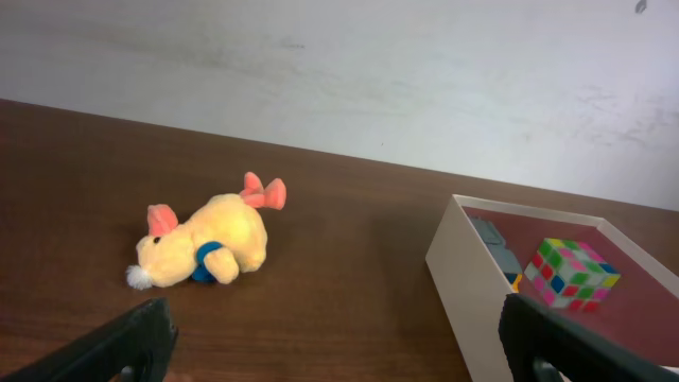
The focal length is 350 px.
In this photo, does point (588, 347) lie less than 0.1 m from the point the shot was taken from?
yes

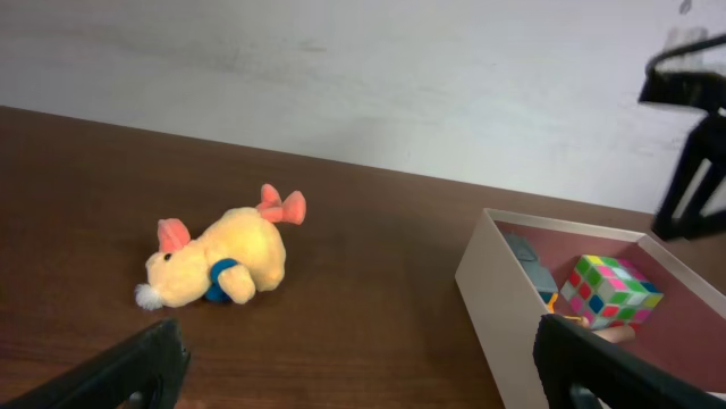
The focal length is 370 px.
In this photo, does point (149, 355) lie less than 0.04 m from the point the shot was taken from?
no

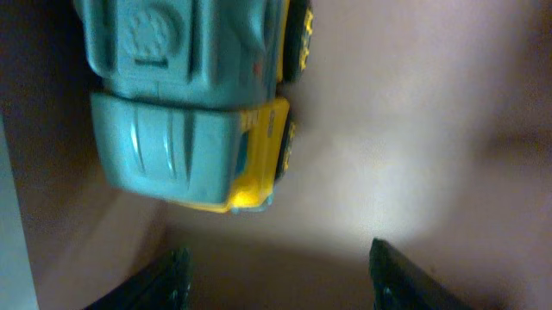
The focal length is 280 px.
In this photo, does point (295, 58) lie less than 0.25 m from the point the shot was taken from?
yes

